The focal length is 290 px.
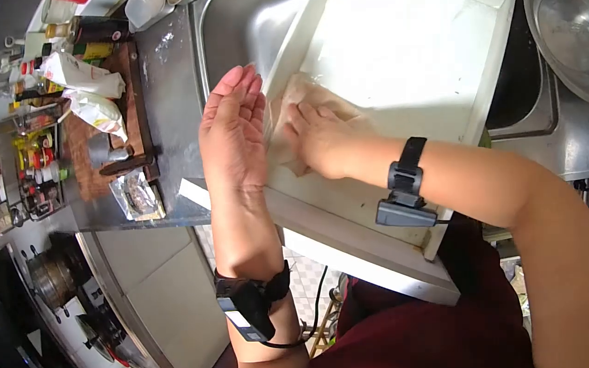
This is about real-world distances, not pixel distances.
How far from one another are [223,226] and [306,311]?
1506mm

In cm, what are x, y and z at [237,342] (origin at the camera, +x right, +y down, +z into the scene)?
(-7.8, 18.6, 30.1)

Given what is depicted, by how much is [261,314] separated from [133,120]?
1.791ft

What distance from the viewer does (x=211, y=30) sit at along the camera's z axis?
2.041ft

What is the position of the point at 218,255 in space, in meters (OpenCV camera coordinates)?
(-0.079, 0.071, 0.277)

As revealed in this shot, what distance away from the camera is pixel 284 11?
608 millimetres

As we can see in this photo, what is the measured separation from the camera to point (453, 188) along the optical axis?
0.796 feet

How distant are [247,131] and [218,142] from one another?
6.5 centimetres

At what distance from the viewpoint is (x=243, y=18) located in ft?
2.000

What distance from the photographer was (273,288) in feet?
0.910

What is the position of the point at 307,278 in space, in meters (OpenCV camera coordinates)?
(0.056, 0.527, 1.539)

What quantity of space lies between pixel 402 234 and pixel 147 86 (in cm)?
62.5

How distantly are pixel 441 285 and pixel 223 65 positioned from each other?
2.209ft

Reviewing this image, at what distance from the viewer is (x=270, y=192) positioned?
0.465 m

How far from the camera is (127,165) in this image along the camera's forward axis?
63.4 cm

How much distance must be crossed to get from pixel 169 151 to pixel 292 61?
1.167 ft

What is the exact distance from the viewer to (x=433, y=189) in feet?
0.842

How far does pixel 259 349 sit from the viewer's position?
11.22 inches
